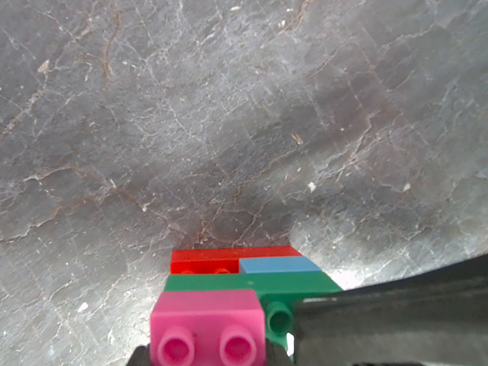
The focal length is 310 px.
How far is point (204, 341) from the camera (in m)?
0.08
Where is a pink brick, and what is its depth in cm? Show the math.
Pixel: (206, 327)
Endpoints: (151, 365), (264, 362)
Span in pixels = √((264 - 151)² + (365 - 362)²) = 113 px
True span ≈ 3.1 cm
Depth = focal length · true span / span in pixels = 310 · 3.1 / 113 = 8.5 cm
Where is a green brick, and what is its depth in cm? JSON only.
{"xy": [279, 289], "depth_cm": 10.5}
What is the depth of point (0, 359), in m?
0.16
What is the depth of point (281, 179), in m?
0.16
